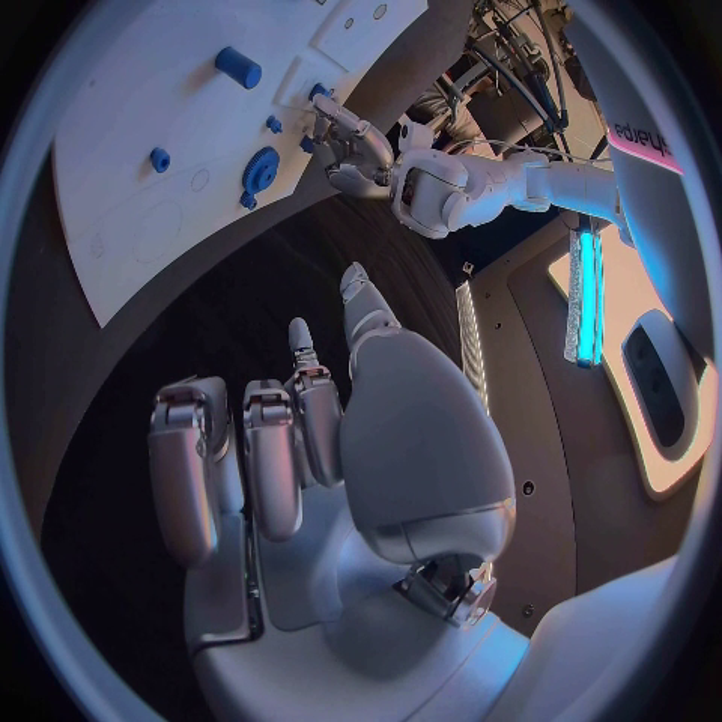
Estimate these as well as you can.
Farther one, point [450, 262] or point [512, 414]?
Point [450, 262].

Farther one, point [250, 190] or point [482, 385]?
Point [482, 385].

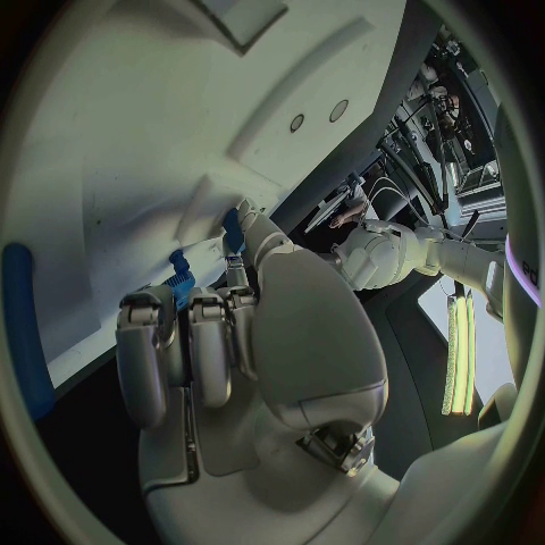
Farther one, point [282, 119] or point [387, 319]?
Point [387, 319].

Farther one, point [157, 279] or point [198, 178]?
Point [157, 279].

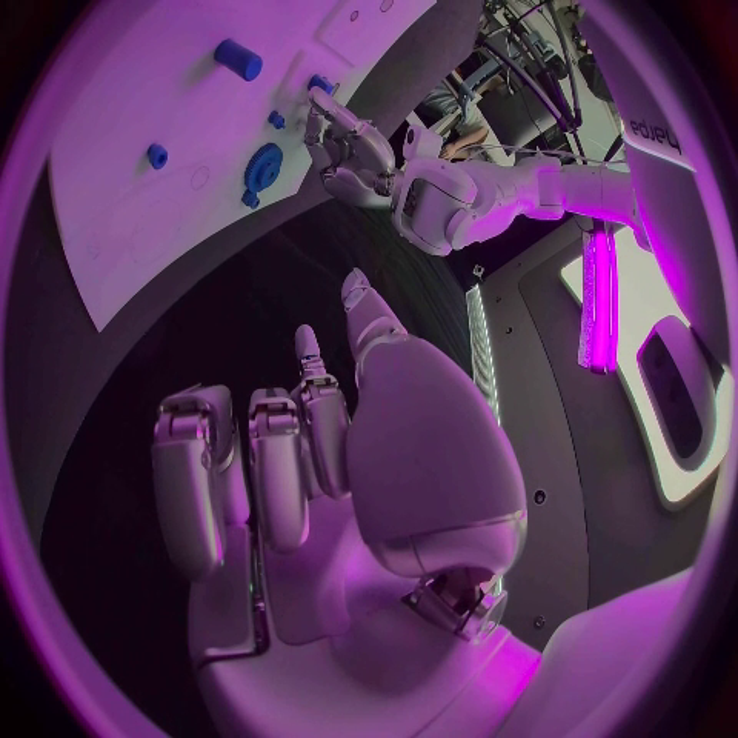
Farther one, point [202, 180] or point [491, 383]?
Point [491, 383].

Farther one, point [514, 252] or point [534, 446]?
Point [514, 252].

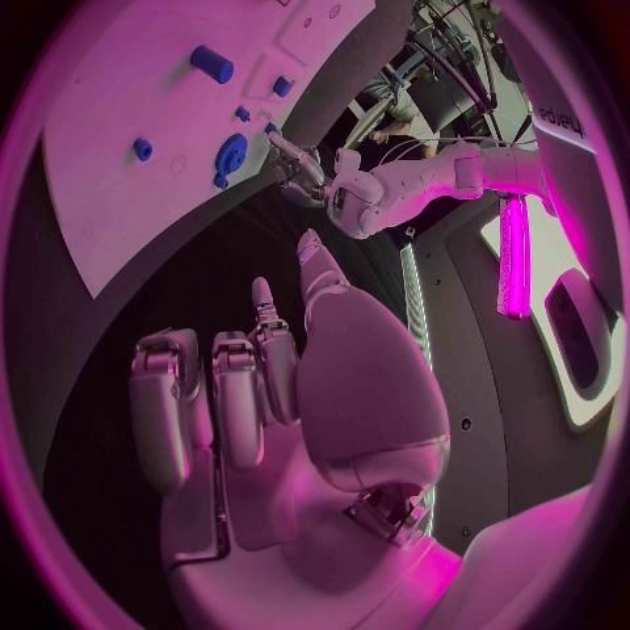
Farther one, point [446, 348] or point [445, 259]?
Point [445, 259].

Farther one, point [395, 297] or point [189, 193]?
Point [395, 297].

